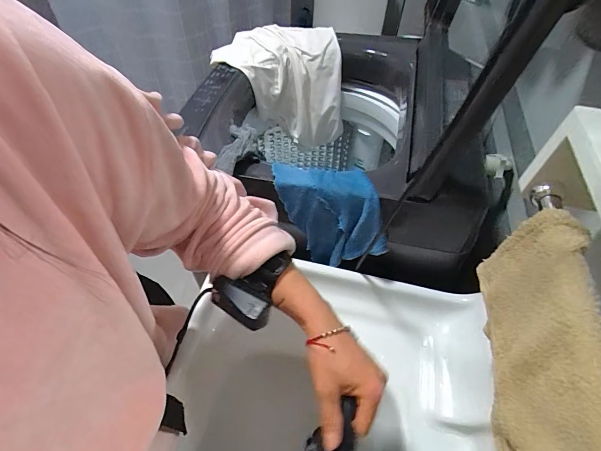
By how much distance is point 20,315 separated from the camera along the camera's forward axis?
7.96 inches

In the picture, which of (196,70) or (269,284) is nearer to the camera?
(269,284)

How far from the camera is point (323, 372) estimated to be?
347 mm

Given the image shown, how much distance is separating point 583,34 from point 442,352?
47.5 cm

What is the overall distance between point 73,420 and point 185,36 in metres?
1.291

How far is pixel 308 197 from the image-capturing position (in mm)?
531

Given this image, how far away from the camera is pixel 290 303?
375 millimetres

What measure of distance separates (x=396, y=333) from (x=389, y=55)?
611 millimetres

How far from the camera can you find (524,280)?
33.2 centimetres

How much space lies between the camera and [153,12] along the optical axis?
1.172 meters

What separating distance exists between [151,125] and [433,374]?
51.2cm

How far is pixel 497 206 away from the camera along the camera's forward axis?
624mm

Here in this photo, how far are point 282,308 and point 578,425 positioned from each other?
26.2cm

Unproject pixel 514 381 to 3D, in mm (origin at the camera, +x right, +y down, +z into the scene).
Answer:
(188, 137, 303)

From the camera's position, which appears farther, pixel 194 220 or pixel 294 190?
pixel 294 190

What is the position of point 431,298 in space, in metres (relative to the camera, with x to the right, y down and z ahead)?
(0.215, 0.120, 0.568)

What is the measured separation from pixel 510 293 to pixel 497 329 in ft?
0.144

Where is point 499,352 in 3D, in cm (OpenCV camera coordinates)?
(20.0, 12.7, 34.6)

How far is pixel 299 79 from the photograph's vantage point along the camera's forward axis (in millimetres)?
852

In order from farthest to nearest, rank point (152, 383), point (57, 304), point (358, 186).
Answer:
point (358, 186) → point (152, 383) → point (57, 304)

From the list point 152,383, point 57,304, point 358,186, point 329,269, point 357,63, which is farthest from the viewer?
point 357,63

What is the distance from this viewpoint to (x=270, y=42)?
32.41 inches

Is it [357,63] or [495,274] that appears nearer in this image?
[495,274]
